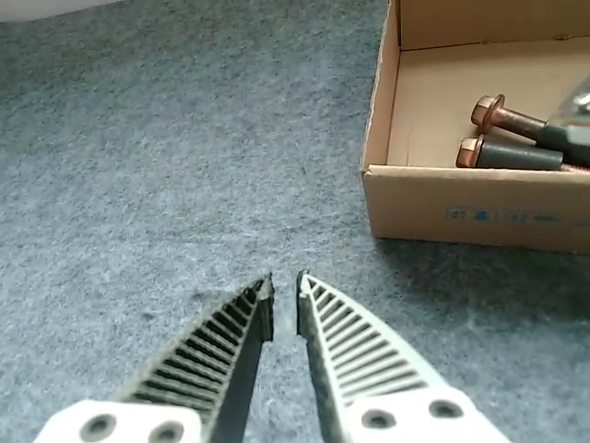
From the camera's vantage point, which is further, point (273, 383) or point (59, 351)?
point (59, 351)

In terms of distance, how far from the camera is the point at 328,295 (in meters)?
0.118

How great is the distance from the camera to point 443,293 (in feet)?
0.604

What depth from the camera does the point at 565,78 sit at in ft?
0.751

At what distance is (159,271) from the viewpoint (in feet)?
0.758

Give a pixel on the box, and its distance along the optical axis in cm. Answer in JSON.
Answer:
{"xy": [461, 197], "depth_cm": 16.1}

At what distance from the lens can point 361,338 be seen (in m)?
0.099

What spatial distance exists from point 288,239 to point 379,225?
5.2 cm

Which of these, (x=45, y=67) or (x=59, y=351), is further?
(x=45, y=67)

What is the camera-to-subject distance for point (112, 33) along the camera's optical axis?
0.395 m

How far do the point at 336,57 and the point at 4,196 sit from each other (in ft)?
0.856

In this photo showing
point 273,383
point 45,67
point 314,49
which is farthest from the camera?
point 45,67

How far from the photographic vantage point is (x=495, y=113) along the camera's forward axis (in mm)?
210

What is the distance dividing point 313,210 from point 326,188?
16 millimetres

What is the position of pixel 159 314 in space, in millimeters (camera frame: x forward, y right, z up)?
(216, -70, -48)

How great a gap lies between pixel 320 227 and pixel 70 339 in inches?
5.72

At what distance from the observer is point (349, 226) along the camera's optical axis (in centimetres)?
21.5

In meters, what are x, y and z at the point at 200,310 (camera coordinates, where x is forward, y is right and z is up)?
(0.211, -0.048, -0.045)
